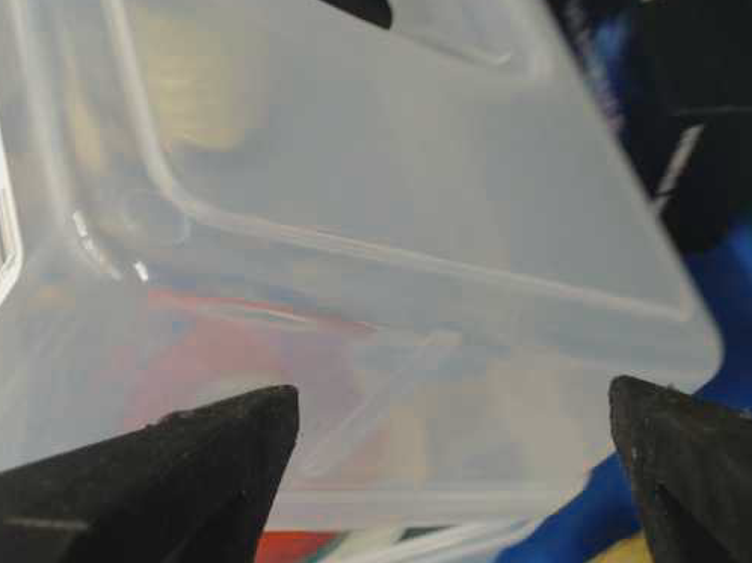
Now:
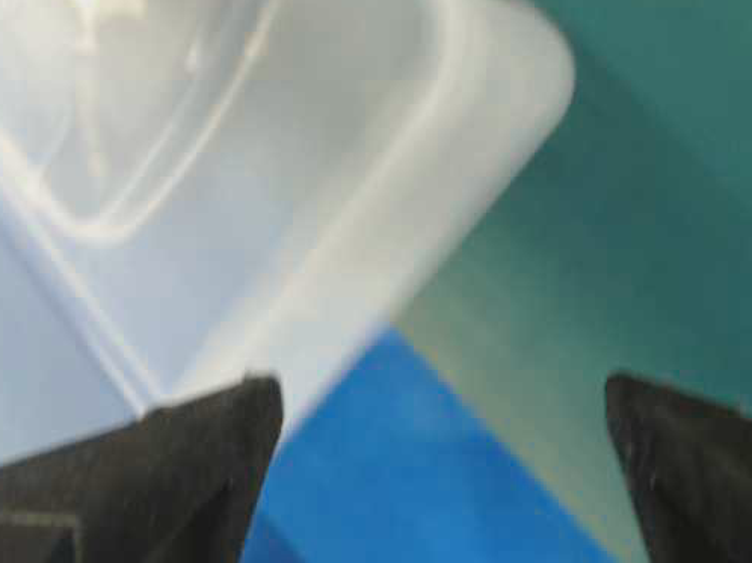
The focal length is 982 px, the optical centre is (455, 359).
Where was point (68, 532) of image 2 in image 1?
on the gripper
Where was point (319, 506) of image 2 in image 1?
out of view
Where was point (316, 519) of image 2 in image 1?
out of view
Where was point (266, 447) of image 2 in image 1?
on the gripper
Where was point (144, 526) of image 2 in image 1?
on the gripper
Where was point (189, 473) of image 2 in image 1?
on the gripper
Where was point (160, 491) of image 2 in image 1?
on the gripper
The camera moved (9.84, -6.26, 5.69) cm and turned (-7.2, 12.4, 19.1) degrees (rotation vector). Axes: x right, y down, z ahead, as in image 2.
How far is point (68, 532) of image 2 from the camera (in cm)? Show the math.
In image 1: it moves with the camera, so can't triangulate
Depth by eye ~ 8.6 cm
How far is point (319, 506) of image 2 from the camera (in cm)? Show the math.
In image 1: out of view, so can't triangulate
Depth by eye ~ 33.1 cm
